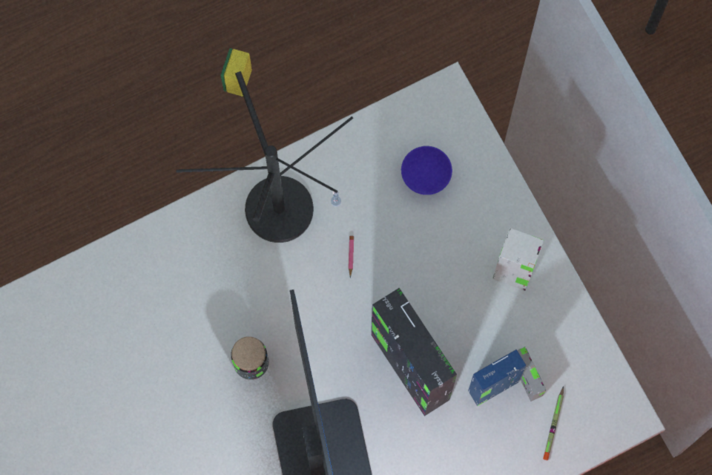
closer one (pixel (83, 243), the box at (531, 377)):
the box at (531, 377)
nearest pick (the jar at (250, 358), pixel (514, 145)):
the jar at (250, 358)
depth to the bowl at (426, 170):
3.79 m
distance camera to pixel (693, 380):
4.07 m
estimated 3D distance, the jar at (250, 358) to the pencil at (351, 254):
0.31 m
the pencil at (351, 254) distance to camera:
3.74 m
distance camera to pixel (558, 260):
3.75 m
